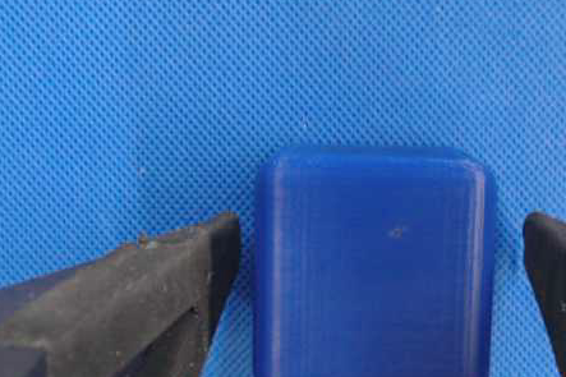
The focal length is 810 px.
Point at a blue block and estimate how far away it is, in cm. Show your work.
Location: (374, 237)
Endpoints: (255, 269), (492, 274)
Apparent span = √((492 - 255)² + (274 - 269)²) = 237 px
True span ≈ 3.8 cm
Depth = focal length × true span / apparent span = 810 × 3.8 / 237 = 13.0 cm
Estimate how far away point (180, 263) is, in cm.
13.3
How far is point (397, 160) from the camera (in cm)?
13.0
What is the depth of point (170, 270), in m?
0.129
